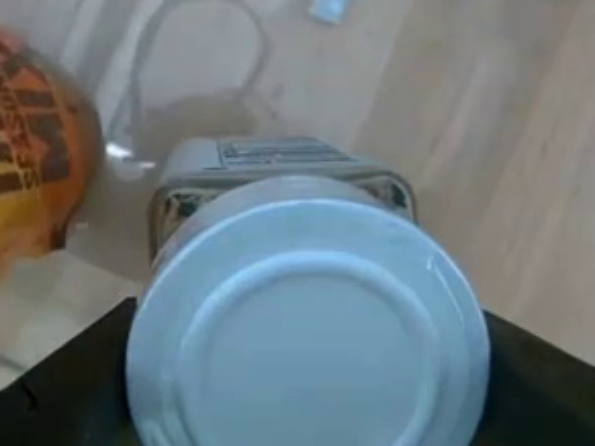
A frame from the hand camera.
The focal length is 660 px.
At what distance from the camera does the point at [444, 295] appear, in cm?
8.1
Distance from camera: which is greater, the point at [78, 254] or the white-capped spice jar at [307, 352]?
point at [78, 254]
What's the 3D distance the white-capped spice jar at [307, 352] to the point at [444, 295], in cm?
1.8
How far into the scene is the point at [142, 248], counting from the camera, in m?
0.191
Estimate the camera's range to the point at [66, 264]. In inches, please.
7.4
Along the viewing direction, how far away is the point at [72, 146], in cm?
14.6
